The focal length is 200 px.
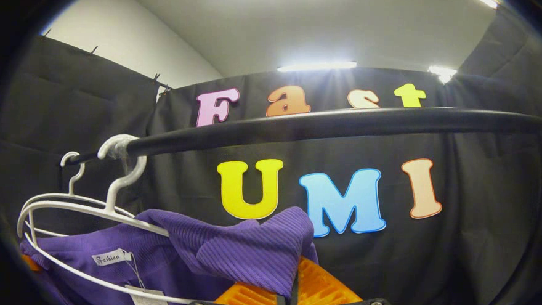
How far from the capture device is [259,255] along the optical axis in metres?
0.105

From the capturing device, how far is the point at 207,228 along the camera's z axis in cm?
13.2

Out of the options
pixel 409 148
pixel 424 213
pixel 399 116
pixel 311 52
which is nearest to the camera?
pixel 399 116

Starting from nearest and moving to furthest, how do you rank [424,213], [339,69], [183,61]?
[424,213] < [339,69] < [183,61]

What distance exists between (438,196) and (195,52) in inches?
130.50

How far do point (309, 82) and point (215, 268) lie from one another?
1.231 metres

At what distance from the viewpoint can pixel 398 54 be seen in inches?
96.28

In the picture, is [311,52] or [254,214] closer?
[254,214]

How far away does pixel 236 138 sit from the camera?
13.2cm

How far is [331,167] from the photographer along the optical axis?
0.912 m

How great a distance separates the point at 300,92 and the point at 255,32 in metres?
1.984

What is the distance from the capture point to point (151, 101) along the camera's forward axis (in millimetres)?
1287

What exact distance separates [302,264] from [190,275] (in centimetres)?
13.7

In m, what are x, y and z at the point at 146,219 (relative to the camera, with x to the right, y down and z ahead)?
(-0.133, 0.076, 0.168)

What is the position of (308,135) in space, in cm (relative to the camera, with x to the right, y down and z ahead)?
(2.3, -1.2, 12.2)

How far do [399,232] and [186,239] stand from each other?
923mm

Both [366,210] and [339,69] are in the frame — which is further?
[339,69]

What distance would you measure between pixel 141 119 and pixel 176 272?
1.369 meters

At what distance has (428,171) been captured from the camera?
75.9 cm

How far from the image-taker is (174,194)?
1006mm

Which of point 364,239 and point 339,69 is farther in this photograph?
point 339,69

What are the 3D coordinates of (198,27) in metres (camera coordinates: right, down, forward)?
(-1.025, -1.929, 2.026)

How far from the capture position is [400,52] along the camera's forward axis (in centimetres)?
236.8
